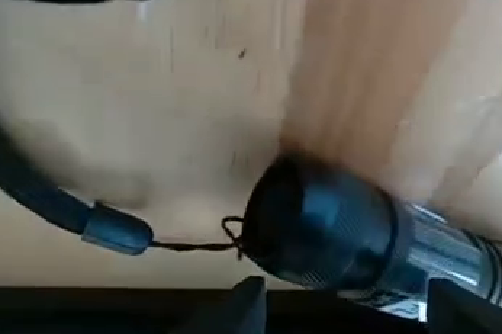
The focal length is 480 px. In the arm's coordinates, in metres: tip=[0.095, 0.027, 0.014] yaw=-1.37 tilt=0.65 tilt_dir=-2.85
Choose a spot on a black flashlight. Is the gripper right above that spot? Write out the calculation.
Black flashlight: pixel (401, 259)
Going straight down, the gripper lands at: (358, 299)
Gap right in the picture ≈ 0.009 m
Gap up in the picture ≈ 0.009 m
Picture right, in the arm's axes = (cos(yaw), sin(yaw)) = (cos(-1.37), sin(-1.37)) = (0.199, -0.980)
Picture up, in the arm's axes = (-sin(yaw), cos(yaw)) = (0.980, 0.199)
Move = gap right * picture right + gap up * picture up = 0.009 * (0.199, -0.980) + 0.009 * (0.980, 0.199) = (0.011, -0.007) m
Goal = tip + move = (0.095, 0.027) + (0.011, -0.007) = (0.106, 0.020) m
Length of the move = sqrt(0.011^2 + (-0.007)^2) = 0.013 m
Lined up (within 0.02 m)? 0.013 < 0.02, so yes
